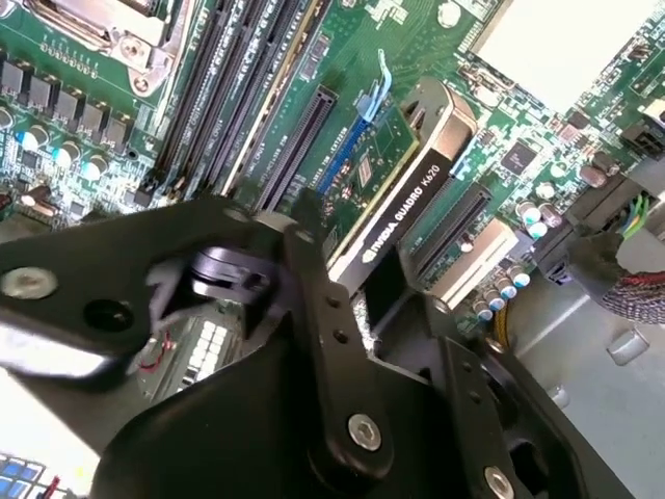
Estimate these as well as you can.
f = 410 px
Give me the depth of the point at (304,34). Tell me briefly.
The camera sees the point at (304,34) at a depth of 156 millimeters.
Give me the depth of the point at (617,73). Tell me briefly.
The camera sees the point at (617,73) at a depth of 161 millimeters.
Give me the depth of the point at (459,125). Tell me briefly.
The camera sees the point at (459,125) at a depth of 108 millimeters.
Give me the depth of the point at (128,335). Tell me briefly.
The camera sees the point at (128,335) at a depth of 63 millimeters.
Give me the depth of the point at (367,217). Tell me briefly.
The camera sees the point at (367,217) at a depth of 121 millimeters.
